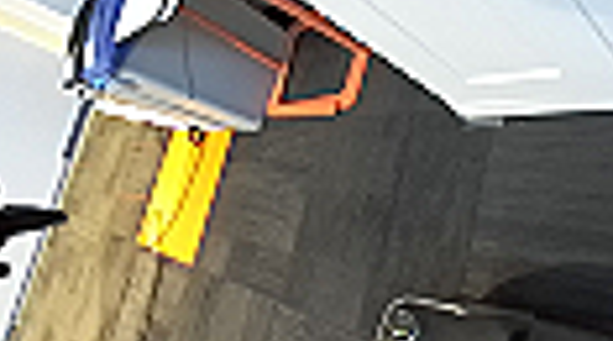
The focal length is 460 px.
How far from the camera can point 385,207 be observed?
124.5 cm

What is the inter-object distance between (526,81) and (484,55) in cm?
12.6

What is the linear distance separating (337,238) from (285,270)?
0.233 metres

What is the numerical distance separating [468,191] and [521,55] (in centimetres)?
36.9

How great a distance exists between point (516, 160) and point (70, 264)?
2871 millimetres

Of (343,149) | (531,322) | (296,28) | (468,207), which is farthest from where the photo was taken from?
(296,28)

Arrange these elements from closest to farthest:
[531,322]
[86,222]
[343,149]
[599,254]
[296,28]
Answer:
[531,322] < [599,254] < [343,149] < [296,28] < [86,222]

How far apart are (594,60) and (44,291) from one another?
351.6 centimetres

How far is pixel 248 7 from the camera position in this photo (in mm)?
1701

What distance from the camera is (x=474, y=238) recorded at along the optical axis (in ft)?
3.408

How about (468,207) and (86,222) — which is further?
(86,222)

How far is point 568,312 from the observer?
857mm

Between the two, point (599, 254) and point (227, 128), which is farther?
point (227, 128)

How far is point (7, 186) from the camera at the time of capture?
1.984 meters

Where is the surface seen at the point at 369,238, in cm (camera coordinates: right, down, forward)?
(17.2, 18.6, 124.8)

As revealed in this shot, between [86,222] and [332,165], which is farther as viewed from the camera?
[86,222]

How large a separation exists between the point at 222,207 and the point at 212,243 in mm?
151

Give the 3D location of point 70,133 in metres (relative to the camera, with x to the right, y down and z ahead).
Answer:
(-1.083, -0.169, 2.135)

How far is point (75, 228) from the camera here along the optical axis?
3.137 metres

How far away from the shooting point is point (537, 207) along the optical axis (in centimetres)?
95.9

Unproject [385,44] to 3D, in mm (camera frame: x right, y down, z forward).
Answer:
(160, -256, 921)

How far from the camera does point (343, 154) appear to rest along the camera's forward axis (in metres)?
1.432

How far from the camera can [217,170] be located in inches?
78.32
